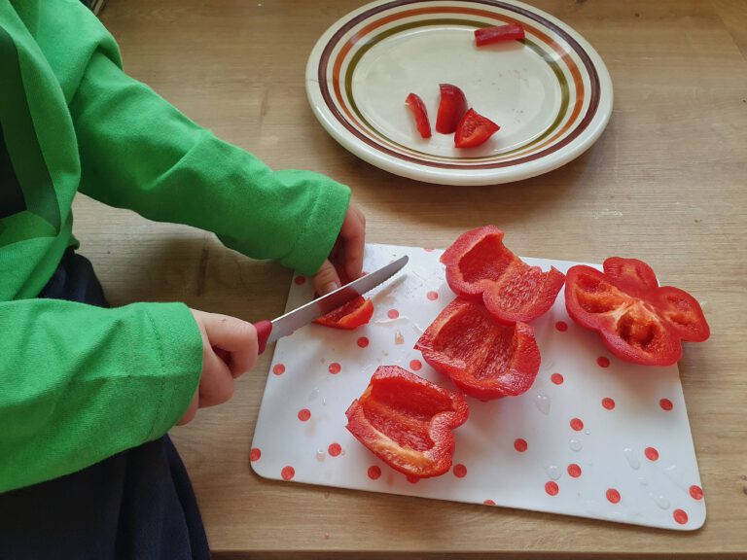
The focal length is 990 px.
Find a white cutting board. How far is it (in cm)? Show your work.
Location: (491, 432)
Edge pixels: (273, 369), (693, 455)
Size in pixels = √((693 − 273)² + (455 − 369)²) = 429 px
Real size ≈ 25.1 cm
Distance from the camera = focal length × real size / size in pixels = 990 × 25.1 / 429 = 57.9 cm
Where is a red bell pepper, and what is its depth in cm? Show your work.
Location: (634, 311)
Edge pixels: (566, 278), (700, 341)
Size in pixels = √((700 − 566)² + (341 − 278)²) = 148 px
Real size ≈ 9.3 cm
Distance from the camera = focal length × real size / size in pixels = 990 × 9.3 / 148 = 62.2 cm
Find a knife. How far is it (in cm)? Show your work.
Location: (322, 304)
Edge pixels: (258, 339), (408, 260)
Size in pixels = √((408 − 258)² + (339 − 260)²) = 170 px
Real size ≈ 10.4 cm
Distance from the camera = focal length × real size / size in pixels = 990 × 10.4 / 170 = 60.6 cm
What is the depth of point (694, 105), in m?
0.793
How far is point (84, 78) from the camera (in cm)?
61.5
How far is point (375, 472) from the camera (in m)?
0.564
